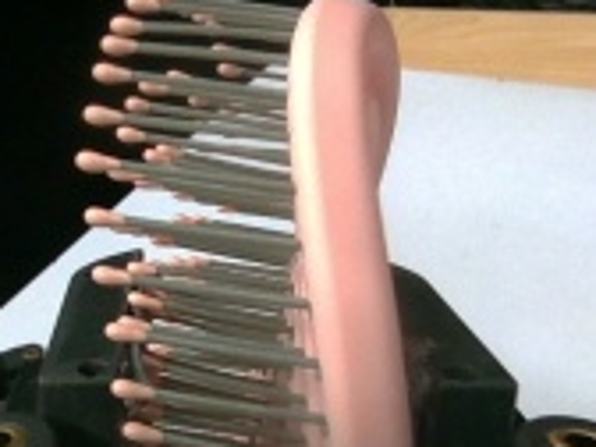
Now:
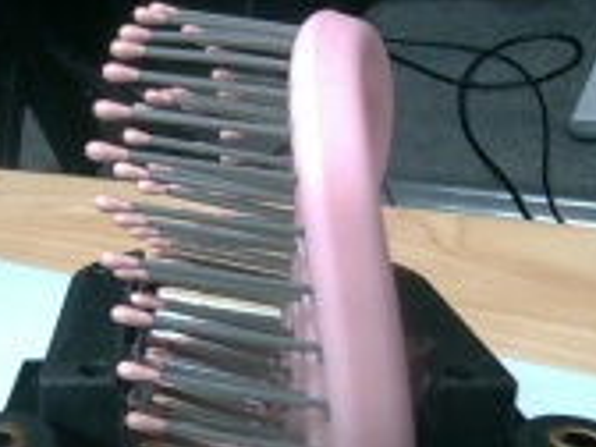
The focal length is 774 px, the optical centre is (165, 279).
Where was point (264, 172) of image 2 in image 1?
moved
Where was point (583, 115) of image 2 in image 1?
out of view
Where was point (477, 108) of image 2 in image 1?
out of view
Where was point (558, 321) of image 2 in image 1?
out of view
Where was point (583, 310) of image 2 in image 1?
out of view
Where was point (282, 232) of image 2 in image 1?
moved
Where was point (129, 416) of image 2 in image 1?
moved
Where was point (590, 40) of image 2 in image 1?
out of view
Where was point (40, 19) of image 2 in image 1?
out of view
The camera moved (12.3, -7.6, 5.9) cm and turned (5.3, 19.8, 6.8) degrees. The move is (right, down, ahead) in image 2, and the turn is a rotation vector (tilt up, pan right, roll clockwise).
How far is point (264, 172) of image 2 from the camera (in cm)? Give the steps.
In image 1: it moved, so can't triangulate
Depth by eye ≈ 8.5 cm
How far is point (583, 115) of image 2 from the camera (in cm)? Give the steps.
In image 1: out of view, so can't triangulate
Depth by eye ≈ 124.0 cm
